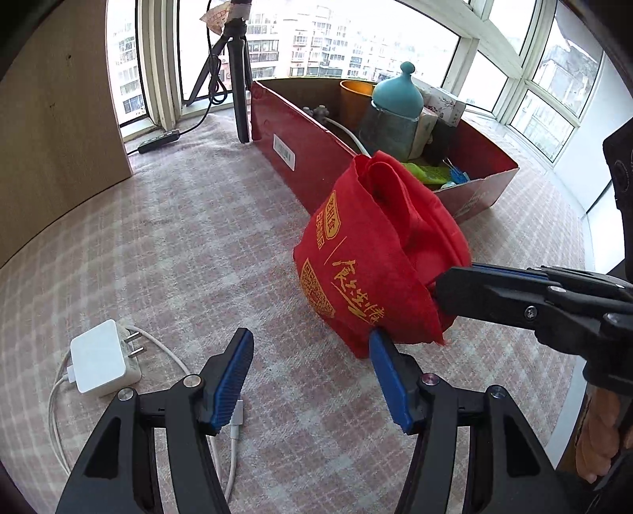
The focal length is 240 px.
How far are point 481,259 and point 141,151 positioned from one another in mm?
465

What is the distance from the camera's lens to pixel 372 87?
0.921 ft

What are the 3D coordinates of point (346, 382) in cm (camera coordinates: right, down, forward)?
(2.2, 7.6, 15.0)

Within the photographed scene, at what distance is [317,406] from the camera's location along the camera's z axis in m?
0.14

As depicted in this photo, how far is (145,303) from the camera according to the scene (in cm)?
15.7

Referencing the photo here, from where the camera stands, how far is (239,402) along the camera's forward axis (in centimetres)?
12.9

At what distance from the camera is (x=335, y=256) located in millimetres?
111

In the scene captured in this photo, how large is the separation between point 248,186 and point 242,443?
0.748 feet

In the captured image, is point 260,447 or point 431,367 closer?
point 260,447

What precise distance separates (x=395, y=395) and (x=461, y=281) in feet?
0.16

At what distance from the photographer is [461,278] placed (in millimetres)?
83

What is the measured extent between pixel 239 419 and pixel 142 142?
1.279ft

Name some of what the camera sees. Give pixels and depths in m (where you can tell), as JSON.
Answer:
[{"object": "coiled white cable", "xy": [51, 414]}, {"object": "black tripod", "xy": [239, 79], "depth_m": 0.229}]

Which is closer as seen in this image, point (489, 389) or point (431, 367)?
point (489, 389)

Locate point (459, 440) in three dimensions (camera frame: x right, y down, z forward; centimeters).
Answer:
(11.3, 13.3, 12.9)

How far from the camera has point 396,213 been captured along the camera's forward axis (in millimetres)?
98

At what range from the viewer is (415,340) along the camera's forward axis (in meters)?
0.10

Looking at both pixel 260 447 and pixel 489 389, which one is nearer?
pixel 489 389
